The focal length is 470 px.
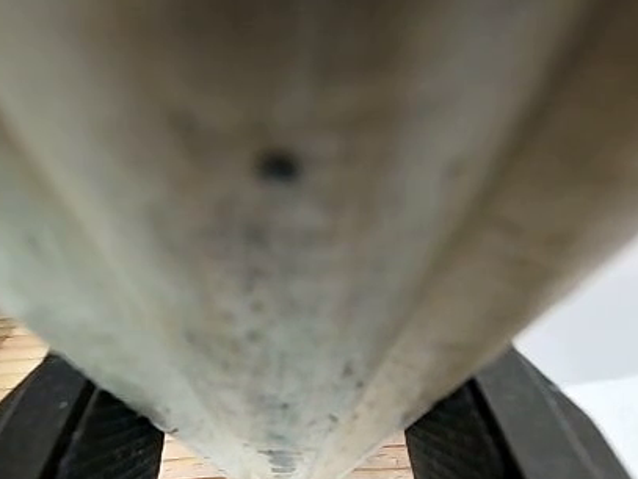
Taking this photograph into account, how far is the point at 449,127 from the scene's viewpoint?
3.7 centimetres

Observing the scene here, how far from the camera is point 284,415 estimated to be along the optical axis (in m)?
0.07

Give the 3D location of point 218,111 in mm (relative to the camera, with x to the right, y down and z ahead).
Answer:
(-7, -9, 34)

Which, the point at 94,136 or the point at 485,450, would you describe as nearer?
the point at 94,136

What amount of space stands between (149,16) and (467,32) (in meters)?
0.02

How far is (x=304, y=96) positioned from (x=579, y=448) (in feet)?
0.18

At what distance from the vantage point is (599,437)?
62 mm

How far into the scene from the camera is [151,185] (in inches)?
1.48

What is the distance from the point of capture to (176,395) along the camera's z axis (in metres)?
0.06

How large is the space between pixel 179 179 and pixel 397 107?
18 mm

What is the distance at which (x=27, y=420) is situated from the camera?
0.06 metres

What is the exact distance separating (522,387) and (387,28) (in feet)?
0.17

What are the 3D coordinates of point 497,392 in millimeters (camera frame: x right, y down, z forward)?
(23, 20, 65)

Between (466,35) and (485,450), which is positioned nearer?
(466,35)

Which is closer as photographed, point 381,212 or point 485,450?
point 381,212

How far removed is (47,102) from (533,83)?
3.5 cm

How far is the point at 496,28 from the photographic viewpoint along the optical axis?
0.03 m

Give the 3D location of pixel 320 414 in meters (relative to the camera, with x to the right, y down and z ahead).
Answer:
(0.000, 0.025, 0.067)

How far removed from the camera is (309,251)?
4.3cm

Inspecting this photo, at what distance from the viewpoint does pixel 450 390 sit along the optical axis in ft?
0.23
